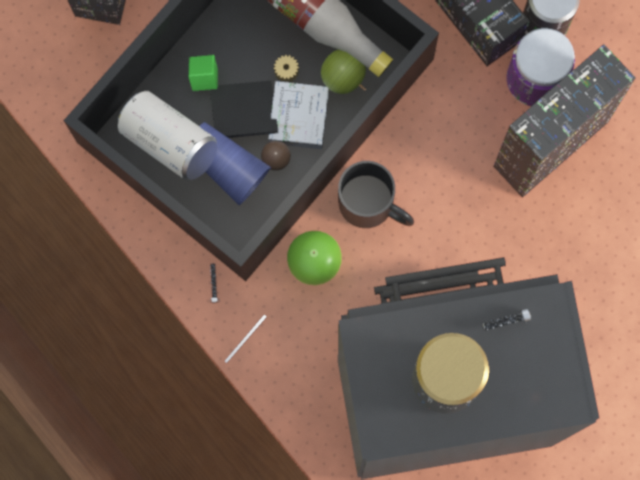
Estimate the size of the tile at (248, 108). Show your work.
Actual size ≈ 8.2 cm
Endpoints: (212, 112), (272, 106)
Apparent size = √((272 - 212)² + (112 - 106)²) = 60 px
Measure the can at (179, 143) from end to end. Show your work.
Actual size ≈ 13.2 cm
Endpoints: (125, 105), (209, 165)
Apparent size = √((209 - 125)² + (165 - 105)²) = 103 px
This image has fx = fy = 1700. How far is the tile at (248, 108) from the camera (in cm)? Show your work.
Distance = focal length × actual size / apparent size = 1700 × 8.2 / 60 = 232.3 cm
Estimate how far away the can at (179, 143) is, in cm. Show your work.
Distance = focal length × actual size / apparent size = 1700 × 13.2 / 103 = 217.9 cm
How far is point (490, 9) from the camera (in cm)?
224.2
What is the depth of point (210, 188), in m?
2.29
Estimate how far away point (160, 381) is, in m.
2.96
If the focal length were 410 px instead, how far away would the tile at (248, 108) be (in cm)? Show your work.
Distance = focal length × actual size / apparent size = 410 × 8.2 / 60 = 56.0 cm
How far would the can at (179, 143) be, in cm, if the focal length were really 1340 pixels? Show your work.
Distance = focal length × actual size / apparent size = 1340 × 13.2 / 103 = 171.7 cm
